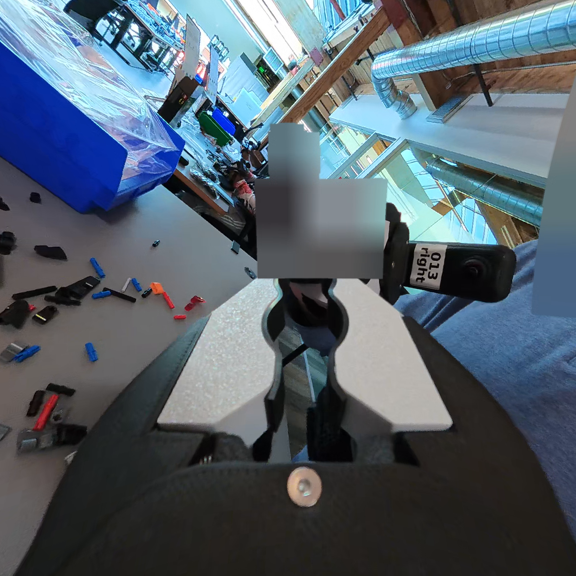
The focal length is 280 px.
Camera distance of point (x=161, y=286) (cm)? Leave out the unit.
35.5
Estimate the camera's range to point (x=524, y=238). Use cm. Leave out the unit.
357.7
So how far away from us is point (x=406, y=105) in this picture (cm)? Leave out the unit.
410.6
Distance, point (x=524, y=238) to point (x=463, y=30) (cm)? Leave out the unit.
269.6
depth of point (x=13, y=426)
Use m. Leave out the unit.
0.183
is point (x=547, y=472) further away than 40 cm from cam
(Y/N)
N.
